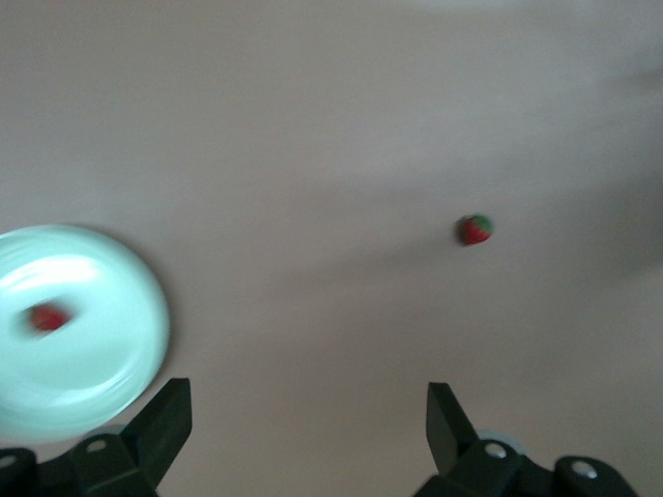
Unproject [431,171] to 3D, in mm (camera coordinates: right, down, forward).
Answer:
(110, -93, 455)

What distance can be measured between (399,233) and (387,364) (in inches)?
6.06

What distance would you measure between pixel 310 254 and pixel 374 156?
5.02 inches

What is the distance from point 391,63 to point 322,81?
7.9 cm

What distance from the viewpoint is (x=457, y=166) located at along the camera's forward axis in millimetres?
460

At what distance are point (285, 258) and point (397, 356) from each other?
0.175 metres

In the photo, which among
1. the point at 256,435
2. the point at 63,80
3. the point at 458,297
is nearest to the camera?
the point at 63,80

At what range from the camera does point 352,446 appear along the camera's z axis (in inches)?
18.50

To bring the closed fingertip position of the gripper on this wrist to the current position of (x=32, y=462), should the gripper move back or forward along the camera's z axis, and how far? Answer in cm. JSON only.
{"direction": "back", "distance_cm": 6.5}

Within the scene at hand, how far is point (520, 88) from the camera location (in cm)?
46.7

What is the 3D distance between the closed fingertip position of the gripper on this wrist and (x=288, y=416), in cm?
31.3

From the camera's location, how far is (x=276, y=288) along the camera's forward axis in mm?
432

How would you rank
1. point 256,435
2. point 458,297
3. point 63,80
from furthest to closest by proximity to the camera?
point 458,297, point 256,435, point 63,80

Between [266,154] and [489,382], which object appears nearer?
[266,154]

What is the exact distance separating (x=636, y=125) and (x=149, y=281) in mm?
606

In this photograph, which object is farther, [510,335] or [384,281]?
[510,335]

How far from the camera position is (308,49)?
1.357 ft

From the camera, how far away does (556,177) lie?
0.489 m

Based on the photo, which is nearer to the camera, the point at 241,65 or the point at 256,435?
the point at 241,65

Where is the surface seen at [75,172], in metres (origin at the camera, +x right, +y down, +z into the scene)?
(-0.249, -0.077, 0.381)

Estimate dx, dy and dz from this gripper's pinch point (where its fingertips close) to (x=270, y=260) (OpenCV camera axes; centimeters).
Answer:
(-5.8, -5.4, 26.4)

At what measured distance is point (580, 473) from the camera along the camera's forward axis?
94 mm

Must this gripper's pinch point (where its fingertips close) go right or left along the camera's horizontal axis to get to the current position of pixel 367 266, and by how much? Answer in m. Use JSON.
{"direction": "right", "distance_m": 0.047}

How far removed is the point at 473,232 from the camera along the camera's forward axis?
45.8 centimetres

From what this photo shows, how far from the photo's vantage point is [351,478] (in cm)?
47.4

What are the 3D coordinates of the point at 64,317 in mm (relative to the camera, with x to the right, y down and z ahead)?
(-258, 62, 380)

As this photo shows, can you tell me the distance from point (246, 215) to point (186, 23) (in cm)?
19.5
